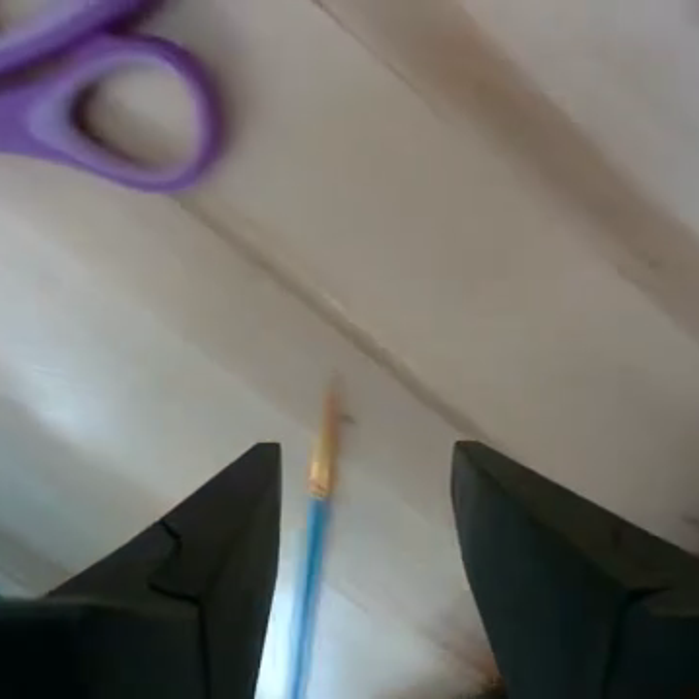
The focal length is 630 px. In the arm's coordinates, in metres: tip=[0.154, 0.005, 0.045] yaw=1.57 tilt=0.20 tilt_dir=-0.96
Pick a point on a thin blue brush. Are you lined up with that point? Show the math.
Thin blue brush: at (327, 445)
Where the gripper would land: (391, 322)
Error right in the image ≈ -0.017 m
Error up in the image ≈ -0.040 m
Image right, in the arm's axes = (cos(yaw), sin(yaw)) = (cos(1.57), sin(1.57)) = (0.001, 1.000)
Image up, in the arm's axes = (-sin(yaw), cos(yaw)) = (-1.000, 0.001)
Move = error right × image right + error up × image up = -0.017 × (0.001, 1.000) + (-0.040) × (-1.000, 0.001) = (0.040, -0.017) m
Target = tip + move = (0.154, 0.005) + (0.040, -0.017) = (0.194, -0.012) m
Length of the move = √(0.040² + (-0.017)²) = 0.043 m
Lined up (within 0.02 m)? 0.043 ≥ 0.02, so no
